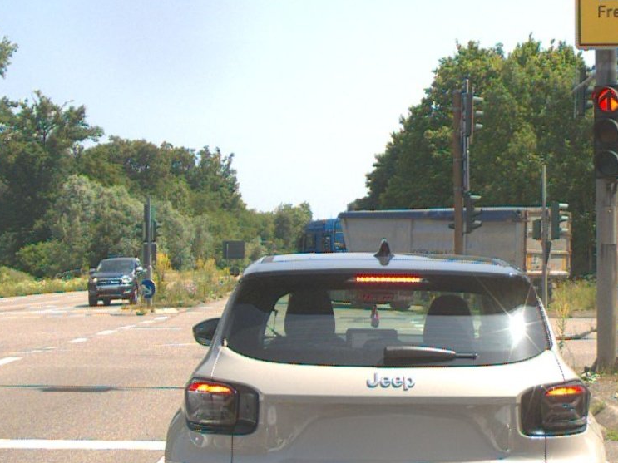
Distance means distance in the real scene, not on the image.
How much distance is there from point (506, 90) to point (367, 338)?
63774 millimetres

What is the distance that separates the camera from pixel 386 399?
4.89m

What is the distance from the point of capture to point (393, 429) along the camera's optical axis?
4.92 m

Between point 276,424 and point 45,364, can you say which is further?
point 45,364

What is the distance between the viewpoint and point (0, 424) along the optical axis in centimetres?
1269

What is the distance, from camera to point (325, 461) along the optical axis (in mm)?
4927

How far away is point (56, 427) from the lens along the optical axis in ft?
40.8

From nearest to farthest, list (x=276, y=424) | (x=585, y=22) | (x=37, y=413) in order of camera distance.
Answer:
1. (x=276, y=424)
2. (x=37, y=413)
3. (x=585, y=22)

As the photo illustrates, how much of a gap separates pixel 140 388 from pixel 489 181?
5478 cm

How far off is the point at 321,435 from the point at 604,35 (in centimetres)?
1261

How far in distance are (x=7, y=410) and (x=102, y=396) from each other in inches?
66.1

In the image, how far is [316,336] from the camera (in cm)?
490

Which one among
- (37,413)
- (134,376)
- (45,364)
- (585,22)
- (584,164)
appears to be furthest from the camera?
(584,164)

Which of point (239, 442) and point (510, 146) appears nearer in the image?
point (239, 442)

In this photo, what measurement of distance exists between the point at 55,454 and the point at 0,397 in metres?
4.65

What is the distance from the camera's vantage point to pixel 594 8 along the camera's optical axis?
655 inches

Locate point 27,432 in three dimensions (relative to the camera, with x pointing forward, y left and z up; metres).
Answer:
(11.93, 2.47, -1.69)

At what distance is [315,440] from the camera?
4.92m

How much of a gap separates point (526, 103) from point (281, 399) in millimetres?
66148

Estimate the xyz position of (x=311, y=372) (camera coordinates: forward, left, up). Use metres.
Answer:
(4.94, -0.01, -0.50)

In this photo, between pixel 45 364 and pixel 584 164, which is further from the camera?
pixel 584 164

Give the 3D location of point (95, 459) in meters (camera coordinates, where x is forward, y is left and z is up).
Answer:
(10.56, 1.66, -1.70)

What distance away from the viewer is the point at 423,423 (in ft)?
16.1
